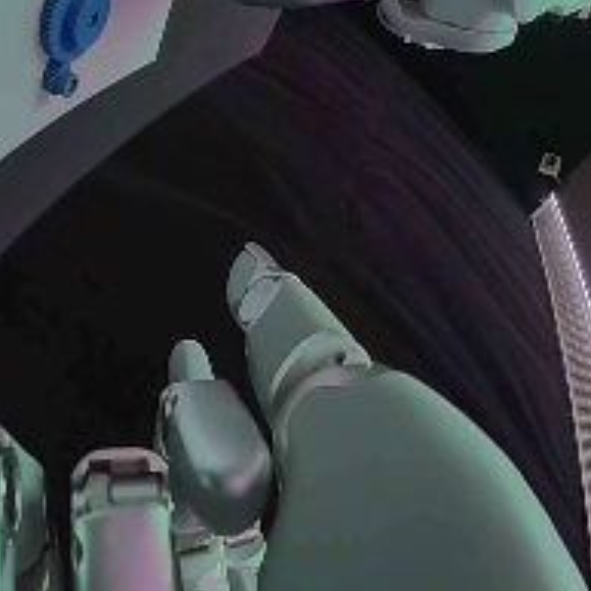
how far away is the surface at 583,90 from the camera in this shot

2455 millimeters

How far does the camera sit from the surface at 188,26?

463 millimeters

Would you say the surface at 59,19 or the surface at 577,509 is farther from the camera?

the surface at 577,509

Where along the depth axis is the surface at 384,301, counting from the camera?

1085 millimeters

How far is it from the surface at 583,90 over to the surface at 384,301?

2567 millimeters

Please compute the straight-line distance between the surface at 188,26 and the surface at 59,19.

257 millimeters

